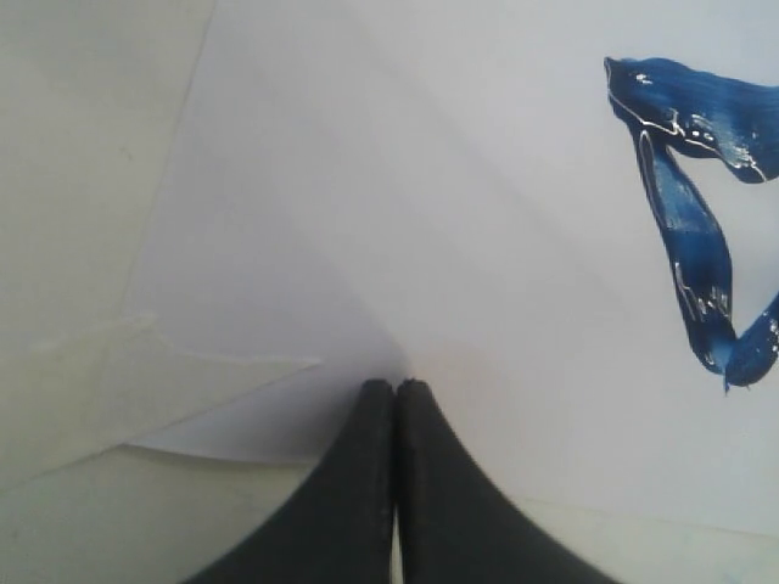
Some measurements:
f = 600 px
Measured from the fingertips in the gripper frame, the paper @ (402, 194) lies 0.1 inches to the right, 1.5 inches up and 1.3 inches forward.
